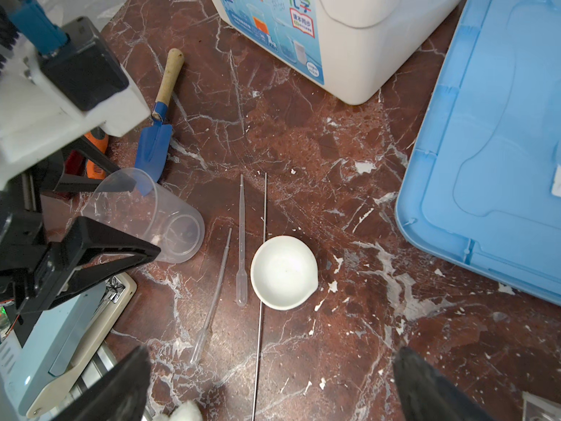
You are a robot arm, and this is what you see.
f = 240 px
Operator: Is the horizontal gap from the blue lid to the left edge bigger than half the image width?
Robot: Yes.
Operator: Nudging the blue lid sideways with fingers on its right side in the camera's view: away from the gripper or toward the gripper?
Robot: Toward the gripper.
